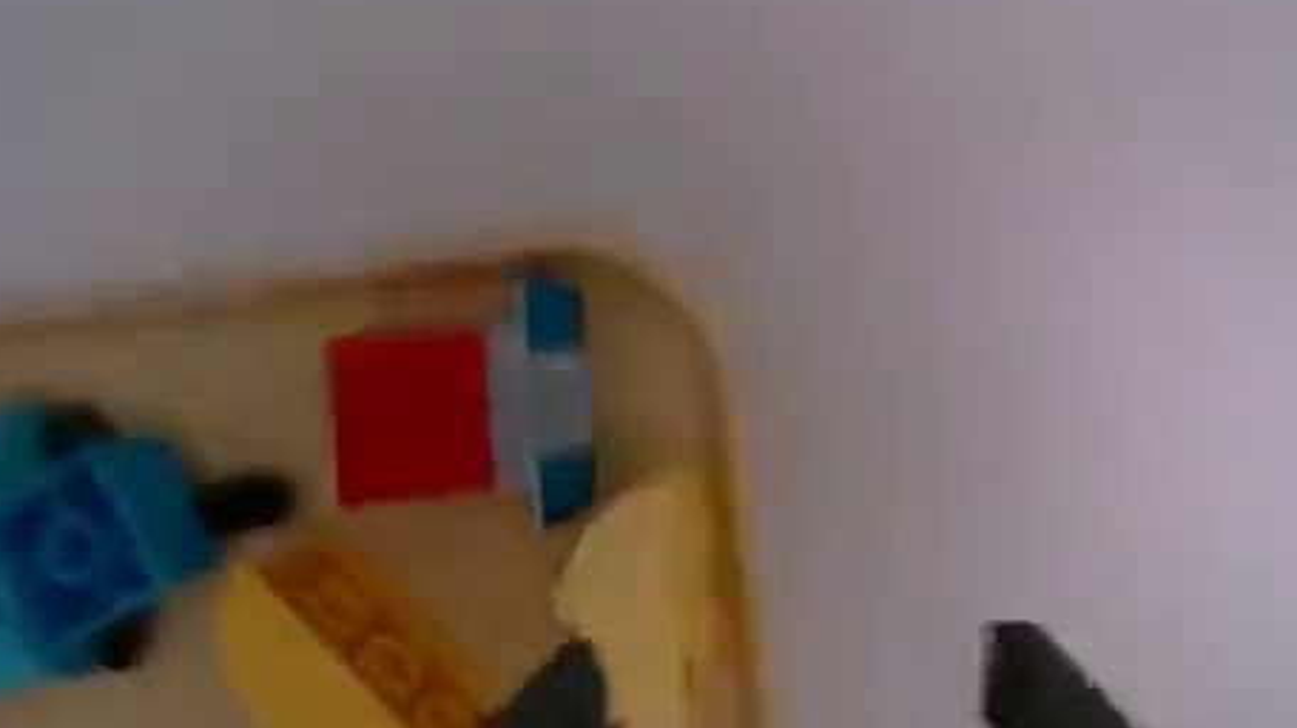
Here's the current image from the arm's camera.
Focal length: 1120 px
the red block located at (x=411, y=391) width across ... 0.028 meters
